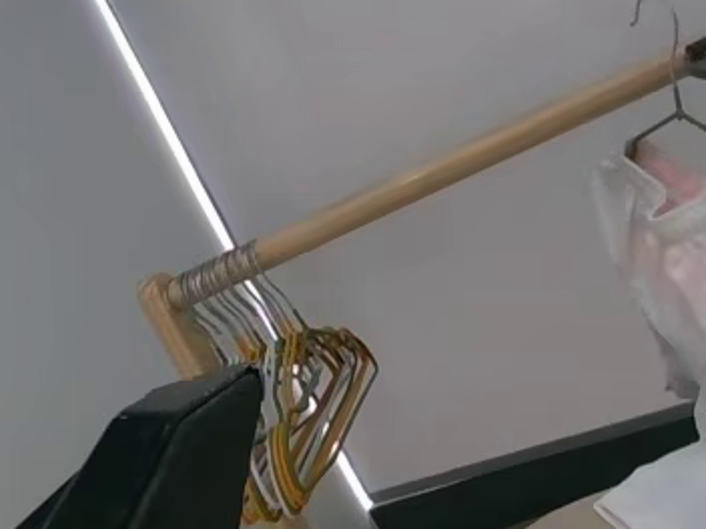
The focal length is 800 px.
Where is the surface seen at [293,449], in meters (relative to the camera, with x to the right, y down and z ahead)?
(-0.047, 0.150, 0.632)

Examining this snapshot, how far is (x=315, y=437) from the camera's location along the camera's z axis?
0.68 metres

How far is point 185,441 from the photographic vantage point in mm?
77

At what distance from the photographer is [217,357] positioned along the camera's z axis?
28.51 inches

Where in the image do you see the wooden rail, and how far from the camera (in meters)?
(450, 169), 0.680 meters

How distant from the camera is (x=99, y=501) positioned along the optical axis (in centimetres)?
6.9

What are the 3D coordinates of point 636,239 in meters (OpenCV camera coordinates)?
(0.210, -0.019, 0.570)

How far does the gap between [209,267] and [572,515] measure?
1.254ft

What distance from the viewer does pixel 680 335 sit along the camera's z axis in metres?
0.56

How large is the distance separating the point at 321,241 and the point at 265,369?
0.12m

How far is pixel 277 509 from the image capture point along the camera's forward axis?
0.62 m

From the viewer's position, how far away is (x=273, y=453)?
1.998 ft

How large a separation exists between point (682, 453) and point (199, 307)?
1.455 feet

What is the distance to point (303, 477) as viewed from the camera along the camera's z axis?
62.9 centimetres
